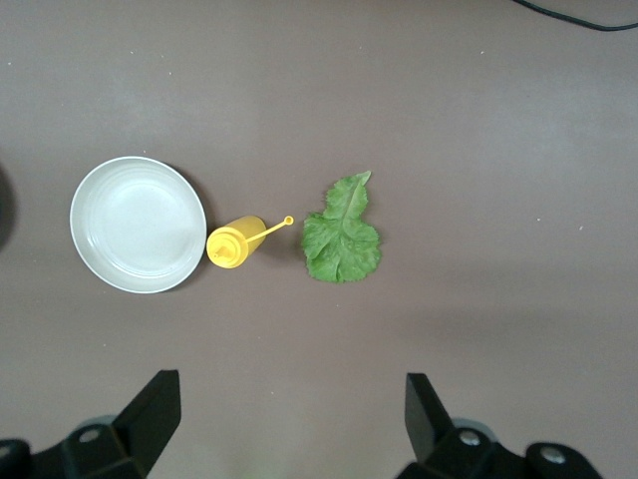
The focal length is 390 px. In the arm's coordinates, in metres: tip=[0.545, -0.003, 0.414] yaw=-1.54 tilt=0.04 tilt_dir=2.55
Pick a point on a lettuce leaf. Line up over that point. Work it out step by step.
Lettuce leaf: at (342, 232)
Going straight down, the gripper lands at: (318, 241)
Offset right in the picture ~ 0.034 m
Offset up in the picture ~ 0.013 m
Picture right, in the arm's axes = (cos(yaw), sin(yaw)) = (cos(-1.54), sin(-1.54)) = (0.031, -1.000)
Picture up, in the arm's axes = (-sin(yaw), cos(yaw)) = (1.000, 0.031)
Move = offset right * picture right + offset up * picture up = 0.034 * (0.031, -1.000) + 0.013 * (1.000, 0.031) = (0.014, -0.034) m
Goal = tip + move = (0.545, -0.003) + (0.014, -0.034) = (0.559, -0.037) m
Distance to move = sqrt(0.014**2 + (-0.034)**2) = 0.037 m
Lined up to begin with (within 0.02 m)? 0.037 >= 0.02, so no
